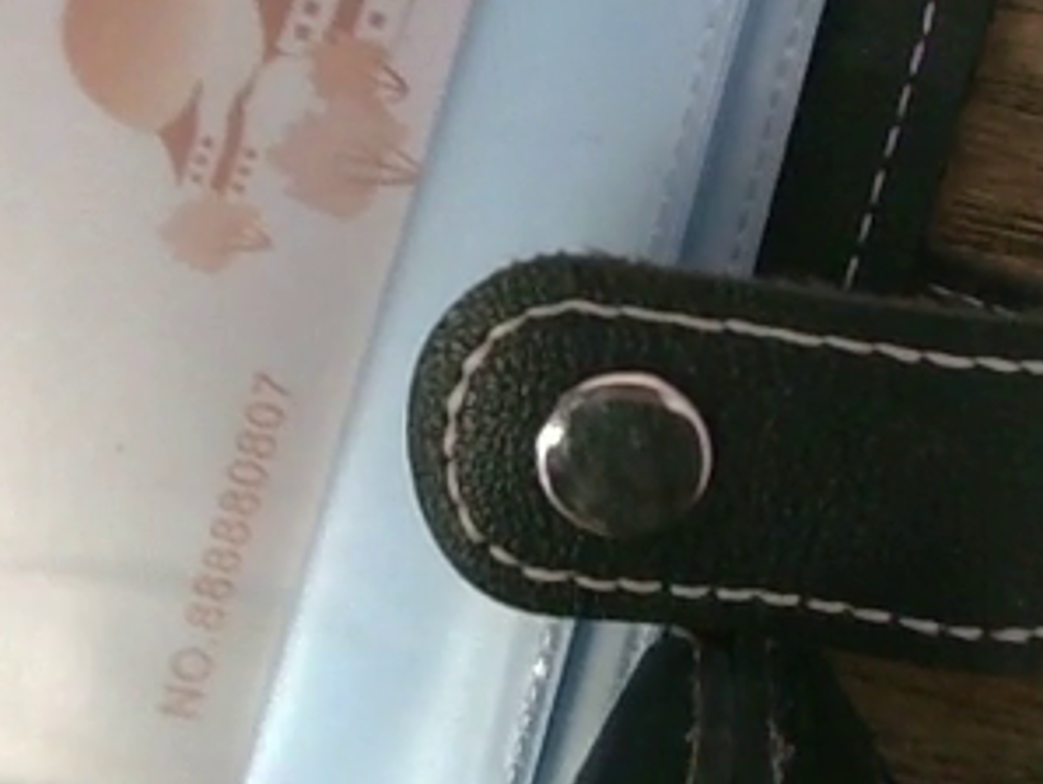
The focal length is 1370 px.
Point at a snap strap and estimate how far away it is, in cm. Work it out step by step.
Location: (649, 442)
Endpoints: (728, 629), (771, 282)
Apparent size = sqrt((771 - 728)**2 + (629 - 282)**2) = 350 px
Actual size ~ 2.1 cm
Depth = focal length * actual size / apparent size = 1370 * 2.1 / 350 = 8.2 cm
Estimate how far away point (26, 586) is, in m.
0.096
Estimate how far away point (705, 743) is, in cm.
7.3
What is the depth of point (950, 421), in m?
0.077
